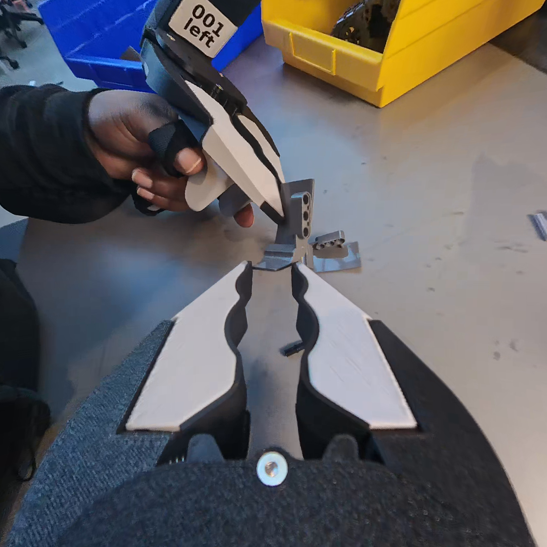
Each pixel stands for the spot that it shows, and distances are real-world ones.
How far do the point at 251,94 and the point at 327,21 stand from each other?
15.6 cm

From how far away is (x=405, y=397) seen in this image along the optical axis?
0.067m

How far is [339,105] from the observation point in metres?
0.332

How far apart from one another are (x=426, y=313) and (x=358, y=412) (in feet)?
0.485

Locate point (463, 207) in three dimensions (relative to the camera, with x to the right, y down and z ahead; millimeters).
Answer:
(154, -52, 225)

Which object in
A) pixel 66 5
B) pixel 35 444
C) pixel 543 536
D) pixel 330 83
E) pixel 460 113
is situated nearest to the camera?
pixel 543 536

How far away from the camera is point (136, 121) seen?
20.0 cm

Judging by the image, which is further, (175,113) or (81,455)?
(175,113)

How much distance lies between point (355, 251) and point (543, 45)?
350 millimetres

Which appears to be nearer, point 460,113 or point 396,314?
point 396,314

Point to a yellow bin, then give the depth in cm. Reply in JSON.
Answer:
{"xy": [355, 53], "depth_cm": 28.2}

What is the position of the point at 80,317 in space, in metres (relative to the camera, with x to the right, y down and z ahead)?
(-0.165, 0.039, 0.233)

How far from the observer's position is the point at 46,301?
0.820ft

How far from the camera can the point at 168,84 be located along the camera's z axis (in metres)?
0.162

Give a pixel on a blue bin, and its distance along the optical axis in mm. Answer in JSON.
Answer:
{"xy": [101, 36], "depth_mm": 447}

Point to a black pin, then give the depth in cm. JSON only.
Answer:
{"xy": [292, 348], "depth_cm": 18.2}

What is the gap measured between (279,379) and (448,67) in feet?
1.308

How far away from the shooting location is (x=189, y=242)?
259 millimetres

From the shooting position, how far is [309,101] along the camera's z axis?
1.144ft

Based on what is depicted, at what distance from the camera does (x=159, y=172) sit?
22.6 centimetres
